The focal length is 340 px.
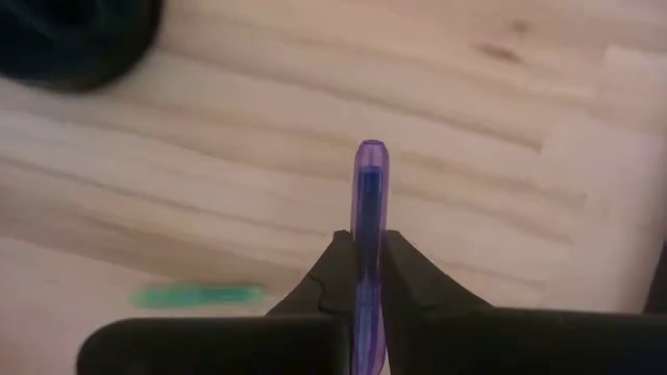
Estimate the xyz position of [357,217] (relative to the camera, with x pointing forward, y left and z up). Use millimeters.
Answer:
(100, -8, -8)

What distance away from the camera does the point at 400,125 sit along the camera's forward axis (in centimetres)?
21.7

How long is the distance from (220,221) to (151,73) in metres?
0.108

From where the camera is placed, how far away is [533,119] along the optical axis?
214 mm

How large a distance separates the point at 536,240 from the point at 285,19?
0.713 ft

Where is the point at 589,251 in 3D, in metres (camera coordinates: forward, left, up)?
(0.218, -0.169, -0.040)

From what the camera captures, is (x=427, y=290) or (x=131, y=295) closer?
(x=427, y=290)

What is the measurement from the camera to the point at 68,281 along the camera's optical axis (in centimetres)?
23.1

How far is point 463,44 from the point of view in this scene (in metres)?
0.213

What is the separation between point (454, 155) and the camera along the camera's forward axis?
21.7 cm

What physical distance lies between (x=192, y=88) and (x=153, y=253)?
0.114m

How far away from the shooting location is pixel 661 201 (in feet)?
0.704

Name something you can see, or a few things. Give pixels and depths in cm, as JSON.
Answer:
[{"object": "slim purple marker", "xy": [369, 225], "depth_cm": 9.9}]

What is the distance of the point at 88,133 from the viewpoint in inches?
8.83

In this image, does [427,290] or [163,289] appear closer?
[427,290]

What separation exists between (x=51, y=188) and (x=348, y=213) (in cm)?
20.3

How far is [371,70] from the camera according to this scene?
216 millimetres

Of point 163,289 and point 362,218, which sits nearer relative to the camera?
point 362,218
